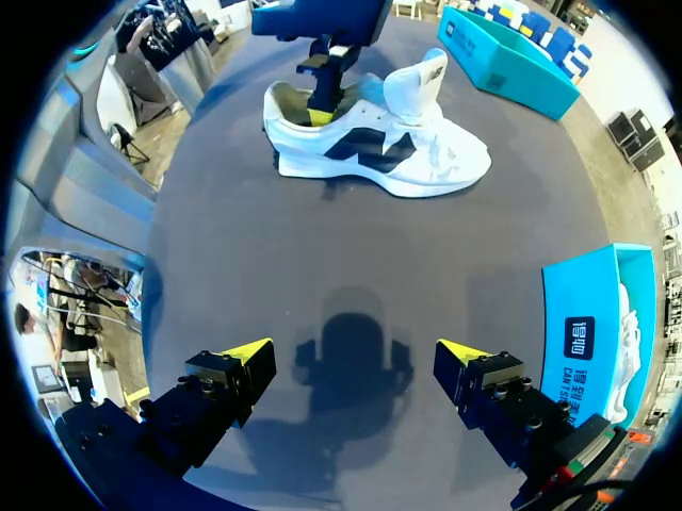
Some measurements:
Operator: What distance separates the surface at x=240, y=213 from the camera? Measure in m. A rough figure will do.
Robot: about 0.27 metres
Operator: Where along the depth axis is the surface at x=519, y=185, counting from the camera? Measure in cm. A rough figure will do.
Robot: about 28 centimetres
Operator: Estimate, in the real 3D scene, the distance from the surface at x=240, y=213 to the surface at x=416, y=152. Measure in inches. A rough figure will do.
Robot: about 9 inches
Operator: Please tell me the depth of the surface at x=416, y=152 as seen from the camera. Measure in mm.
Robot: about 228 millimetres
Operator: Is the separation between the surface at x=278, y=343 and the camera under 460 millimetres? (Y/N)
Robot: Y
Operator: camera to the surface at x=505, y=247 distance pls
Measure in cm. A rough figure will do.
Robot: about 26 centimetres
